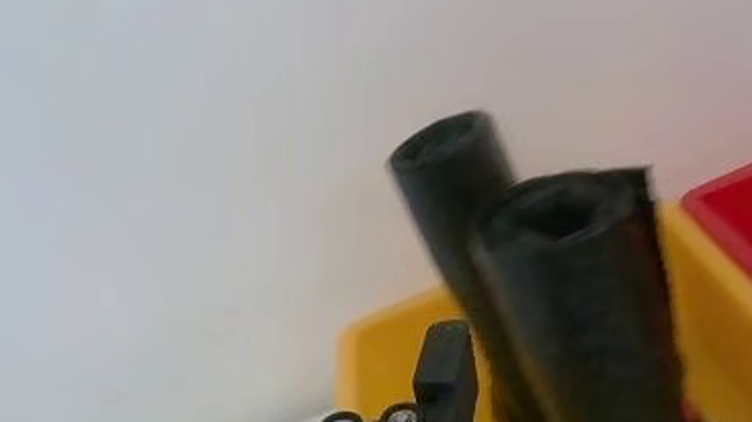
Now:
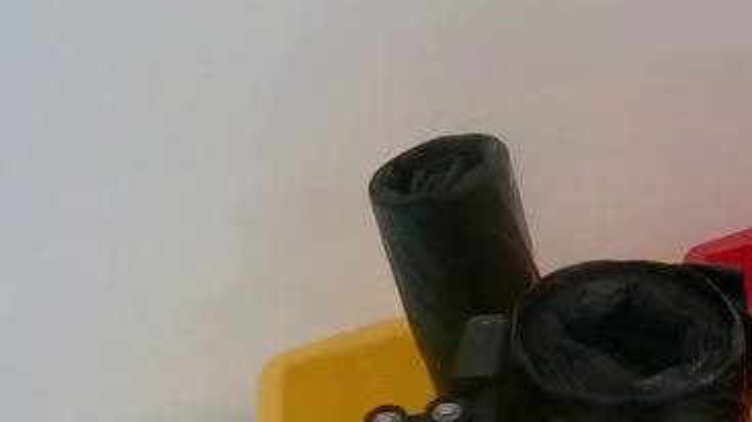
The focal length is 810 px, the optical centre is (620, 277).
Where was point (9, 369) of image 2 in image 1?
[147, 359]
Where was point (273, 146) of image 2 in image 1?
[322, 152]
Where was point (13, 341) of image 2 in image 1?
[147, 335]
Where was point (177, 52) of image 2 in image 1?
[237, 87]
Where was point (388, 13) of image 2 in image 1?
[398, 29]
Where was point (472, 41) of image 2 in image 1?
[470, 42]
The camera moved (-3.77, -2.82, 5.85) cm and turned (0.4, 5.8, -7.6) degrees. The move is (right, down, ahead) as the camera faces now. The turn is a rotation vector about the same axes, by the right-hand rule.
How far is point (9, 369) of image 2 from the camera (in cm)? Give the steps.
Same point in image 1: (147, 359)
Lens distortion: too large to triangulate
Depth by eye ≈ 32.5 cm
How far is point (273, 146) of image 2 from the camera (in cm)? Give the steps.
Same point in image 1: (322, 152)
Lens distortion: small
With the camera's turn undone = (322, 152) rotated by (-0.4, -5.8, 7.6) degrees = (246, 107)
Disparity in y = 107 - 146 = -39 px
Pixels from centre = 107 - 277 = -170 px
Depth = (focal length × move down - pixels from centre × move ahead) / disparity = (810 × (-2.82) - (-170) × 5.85) / (-39) = (-2284.2 - (-994.5)) / (-39) = -1289.7 / (-39) = 33.1 cm
